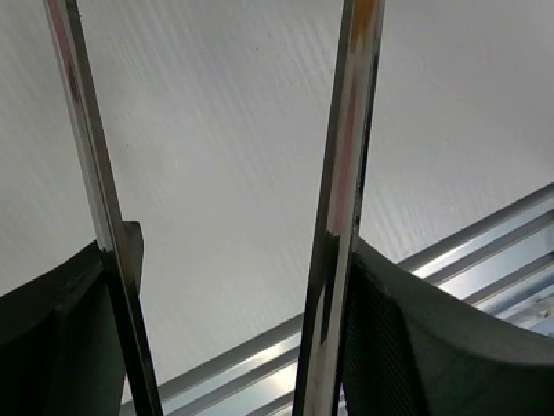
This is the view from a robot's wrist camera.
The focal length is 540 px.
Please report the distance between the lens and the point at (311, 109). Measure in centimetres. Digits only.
24.8
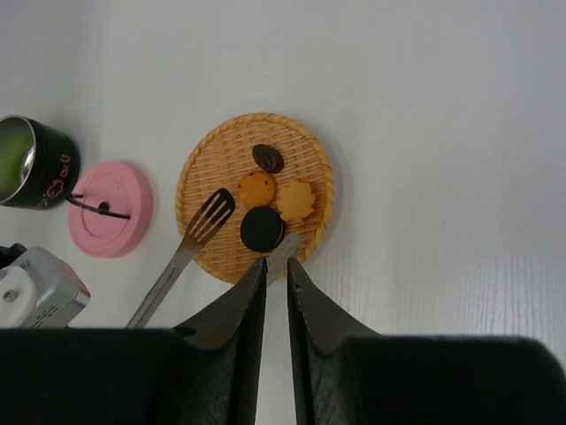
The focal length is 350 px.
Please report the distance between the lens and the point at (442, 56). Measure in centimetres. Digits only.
32.5
